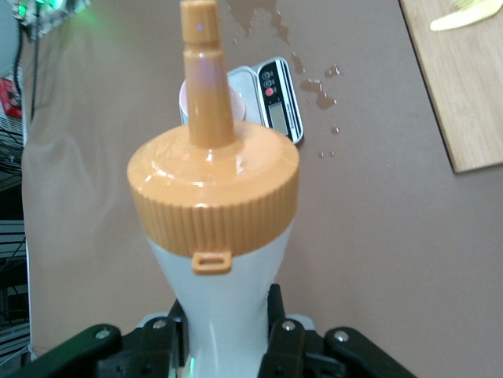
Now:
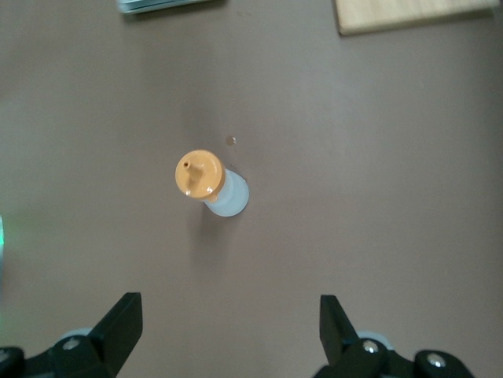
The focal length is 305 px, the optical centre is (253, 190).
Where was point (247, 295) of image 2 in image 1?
out of view
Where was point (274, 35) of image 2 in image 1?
[368, 181]
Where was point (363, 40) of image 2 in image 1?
[493, 179]
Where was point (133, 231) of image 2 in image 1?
out of view
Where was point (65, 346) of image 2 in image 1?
on the gripper
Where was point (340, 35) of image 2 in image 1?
[457, 174]
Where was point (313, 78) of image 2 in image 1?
[428, 236]
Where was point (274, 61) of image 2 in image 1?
[372, 214]
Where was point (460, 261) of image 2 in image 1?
out of view
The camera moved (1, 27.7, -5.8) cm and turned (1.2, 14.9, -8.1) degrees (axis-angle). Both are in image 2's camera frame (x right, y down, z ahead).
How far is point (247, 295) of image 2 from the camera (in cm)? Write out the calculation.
Same point in image 1: out of view, so can't triangulate
Depth ≈ 45.9 cm
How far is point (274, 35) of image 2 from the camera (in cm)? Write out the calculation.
Same point in image 1: (368, 181)
Lens distortion: small
With the camera's turn undone = (368, 181) rotated by (-1.2, -14.9, 8.1) degrees = (284, 198)
Parallax in y = 198 - 35 = 163 px
Pixels from centre = 198 - 190 = 8 px
Depth = (focal length · move down - pixels from centre · move ahead) / parallax = (305 · 27.7 - 8 · (-5.8)) / 163 = (8448.5 - (-46.4)) / 163 = 8494.9 / 163 = 52.1 cm
